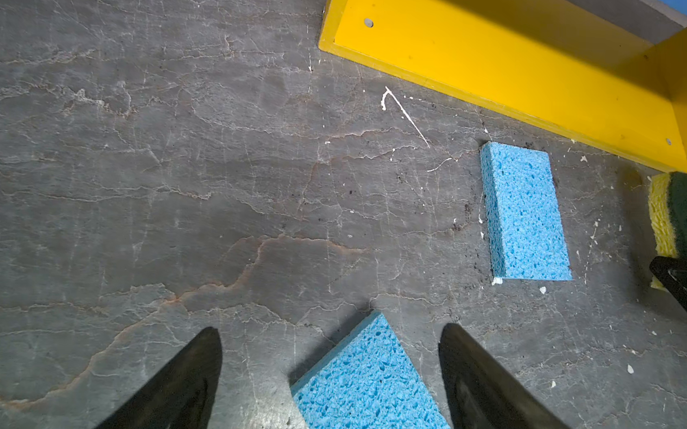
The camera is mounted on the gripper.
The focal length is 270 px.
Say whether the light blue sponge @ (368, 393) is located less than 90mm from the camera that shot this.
No

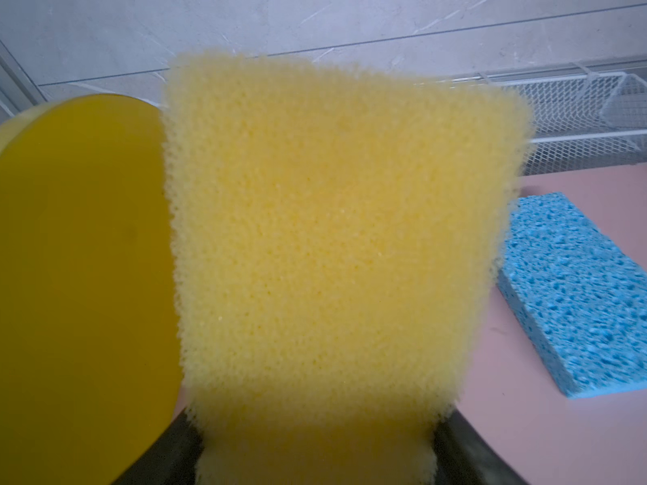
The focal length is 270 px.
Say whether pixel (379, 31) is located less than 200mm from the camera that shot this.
No

